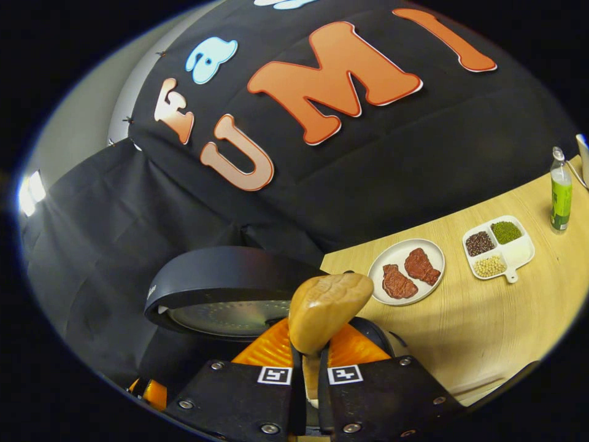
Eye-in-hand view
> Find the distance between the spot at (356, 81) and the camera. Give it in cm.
Approximately 32.1 centimetres.
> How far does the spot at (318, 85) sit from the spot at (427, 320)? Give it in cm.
About 63.2 centimetres apart.
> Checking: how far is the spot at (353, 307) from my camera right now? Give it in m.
That's 0.074 metres.
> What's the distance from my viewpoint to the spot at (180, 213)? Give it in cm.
About 86.1 centimetres from the camera.
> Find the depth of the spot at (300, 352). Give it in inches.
3.4 inches, roughly.
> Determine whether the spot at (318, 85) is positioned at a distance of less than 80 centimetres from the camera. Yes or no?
Yes.
